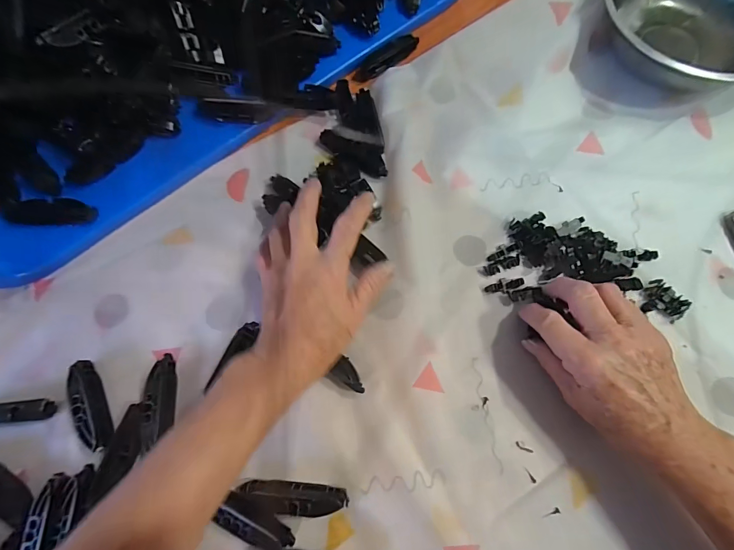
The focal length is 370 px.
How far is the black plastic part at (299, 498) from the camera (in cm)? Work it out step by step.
Endpoints: (236, 491), (348, 501)
Actual span ≈ 8.8 cm
Span in pixels = √((348 − 236)² + (501 − 491)²) = 112 px
Depth = focal length × actual span / span in pixels = 370 × 8.8 / 112 = 29.1 cm
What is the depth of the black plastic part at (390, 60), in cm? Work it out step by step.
Endpoints: (353, 78), (418, 37)
Actual span ≈ 8.8 cm
Span in pixels = √((418 − 353)² + (78 − 37)²) = 77 px
Depth = focal length × actual span / span in pixels = 370 × 8.8 / 77 = 42.3 cm
